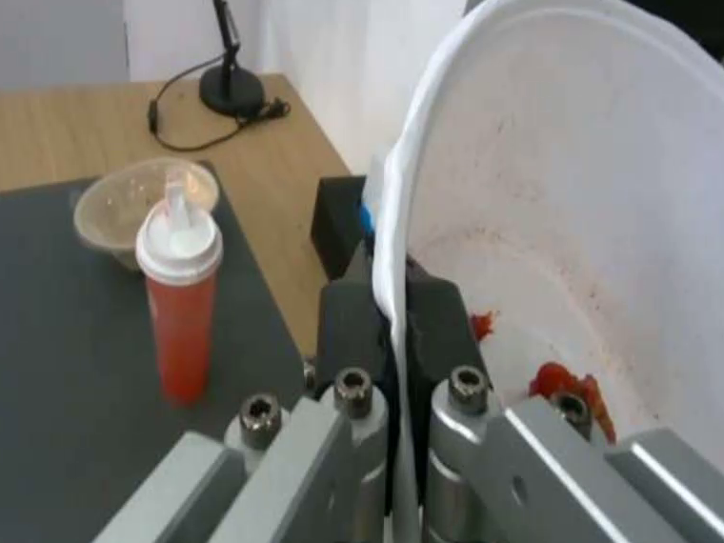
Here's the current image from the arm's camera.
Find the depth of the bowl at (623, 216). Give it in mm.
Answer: Judging by eye, the bowl at (623, 216) is 207 millimetres from the camera.
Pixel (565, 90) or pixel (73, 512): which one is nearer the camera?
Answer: In the depth comparison of pixel (565, 90) and pixel (73, 512), the closer one is pixel (565, 90).
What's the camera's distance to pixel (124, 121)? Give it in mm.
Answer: Pixel (124, 121) has a depth from the camera of 881 millimetres.
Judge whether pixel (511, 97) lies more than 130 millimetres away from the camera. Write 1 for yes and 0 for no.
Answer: 1
